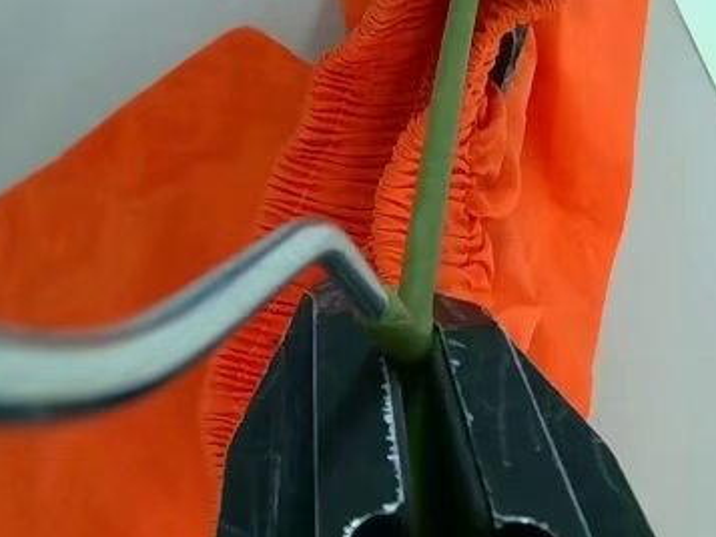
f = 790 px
| less depth (the surface at (408, 363) vs the surface at (239, 155)) | the surface at (408, 363) |
| distance from camera to the surface at (201, 117) | 29.5 cm |
| proximity winner the surface at (402, 417) vs the surface at (101, 135) | the surface at (402, 417) |
